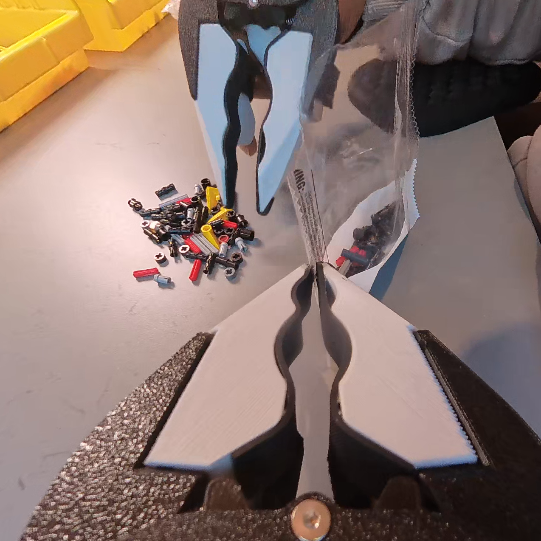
the point at (120, 56) camera depth: 490 mm
the point at (359, 112) z distance from camera: 136 mm
the point at (88, 347) → the point at (140, 331) length: 31 mm
the point at (13, 7) depth: 467 mm
the point at (246, 297) distance from the point at (13, 7): 473 mm
the point at (88, 347) camera range: 221 mm
the point at (505, 105) z-depth: 301 mm
